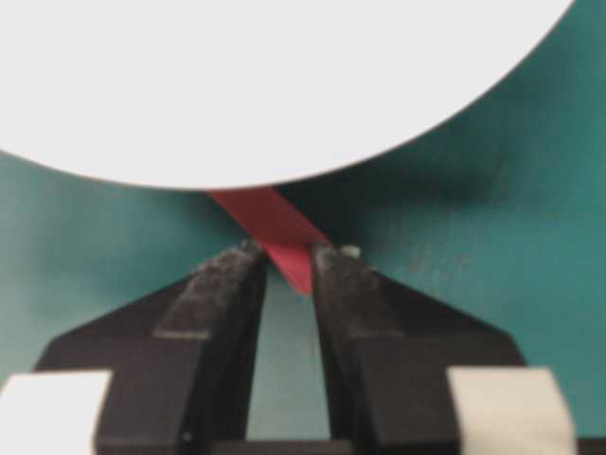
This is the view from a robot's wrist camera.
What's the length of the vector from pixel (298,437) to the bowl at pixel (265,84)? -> About 4.5 in, straight-line.
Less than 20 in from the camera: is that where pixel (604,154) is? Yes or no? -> yes
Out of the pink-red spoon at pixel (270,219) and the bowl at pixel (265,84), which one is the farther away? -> The pink-red spoon is more distant.
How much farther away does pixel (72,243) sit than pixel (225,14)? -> 1.0 in behind.
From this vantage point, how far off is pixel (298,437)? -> Maybe 7.5 in.
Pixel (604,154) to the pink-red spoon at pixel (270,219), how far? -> My estimate is 4.4 in.
